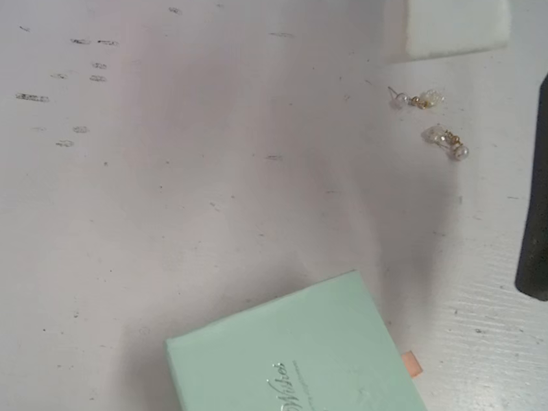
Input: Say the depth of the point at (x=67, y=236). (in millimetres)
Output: 222 mm.
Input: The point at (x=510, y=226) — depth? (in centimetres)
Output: 27.1 cm.
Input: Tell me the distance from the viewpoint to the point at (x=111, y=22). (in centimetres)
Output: 30.6 cm.
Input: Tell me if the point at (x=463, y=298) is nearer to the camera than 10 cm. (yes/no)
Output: No.
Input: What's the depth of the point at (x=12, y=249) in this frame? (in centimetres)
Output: 21.3 cm.
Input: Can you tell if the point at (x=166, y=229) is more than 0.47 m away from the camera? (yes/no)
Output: No.
